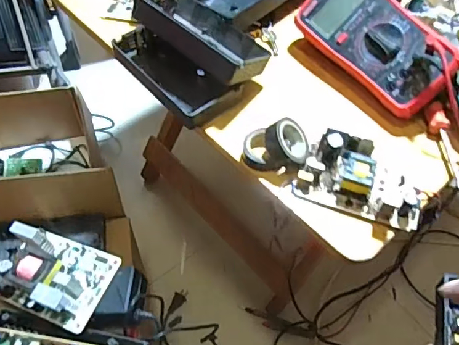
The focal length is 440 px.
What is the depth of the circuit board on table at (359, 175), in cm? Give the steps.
Opposite edges: (305, 160), (428, 201)
Actual size: about 12.9 cm
Apparent size = sqrt((428 - 305)^2 + (201 - 160)^2) = 130 px
Depth = focal length * actual size / apparent size = 440 * 12.9 / 130 = 43.7 cm
